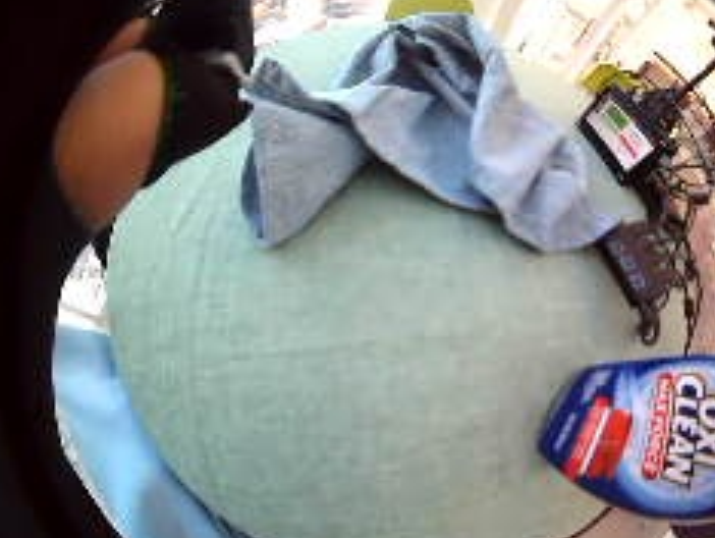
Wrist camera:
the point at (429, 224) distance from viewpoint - 175 millimetres
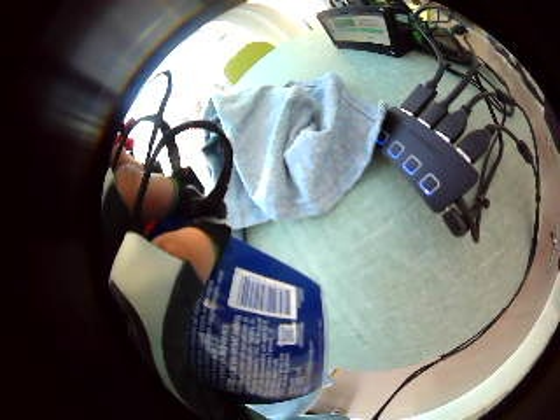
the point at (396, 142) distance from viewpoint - 95 millimetres
